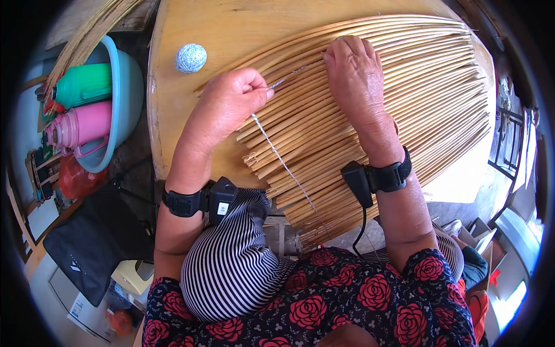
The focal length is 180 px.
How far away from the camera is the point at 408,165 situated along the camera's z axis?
0.193 meters

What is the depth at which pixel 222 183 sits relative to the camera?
21.6cm

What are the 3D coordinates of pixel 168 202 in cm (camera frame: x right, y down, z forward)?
(-13.5, 2.8, 19.1)

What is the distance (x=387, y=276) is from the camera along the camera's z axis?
16.6 centimetres

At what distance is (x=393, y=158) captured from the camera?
0.617 feet

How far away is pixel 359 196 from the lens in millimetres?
240

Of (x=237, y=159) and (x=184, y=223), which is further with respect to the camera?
(x=237, y=159)

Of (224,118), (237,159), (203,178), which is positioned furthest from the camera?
(237,159)

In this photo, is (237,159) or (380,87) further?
(237,159)

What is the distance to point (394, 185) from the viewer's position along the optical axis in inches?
7.74

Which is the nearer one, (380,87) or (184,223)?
(380,87)

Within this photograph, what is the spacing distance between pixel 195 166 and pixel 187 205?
5.4 centimetres

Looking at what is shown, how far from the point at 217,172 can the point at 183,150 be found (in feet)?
0.441

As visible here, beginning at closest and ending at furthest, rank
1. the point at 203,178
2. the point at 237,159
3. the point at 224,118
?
the point at 224,118, the point at 203,178, the point at 237,159

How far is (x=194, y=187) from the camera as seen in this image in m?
0.195

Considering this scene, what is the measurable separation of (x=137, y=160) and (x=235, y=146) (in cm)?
57.3

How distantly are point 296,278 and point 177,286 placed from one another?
0.607 feet

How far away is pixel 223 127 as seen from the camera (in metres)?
0.172

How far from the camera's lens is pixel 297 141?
254 millimetres

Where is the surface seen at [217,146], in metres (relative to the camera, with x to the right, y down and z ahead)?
(-0.100, -0.057, 0.284)

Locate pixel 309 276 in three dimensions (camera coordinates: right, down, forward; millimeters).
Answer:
(53, 156, 257)

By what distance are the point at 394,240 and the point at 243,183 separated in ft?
0.905

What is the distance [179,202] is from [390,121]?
28.6 centimetres
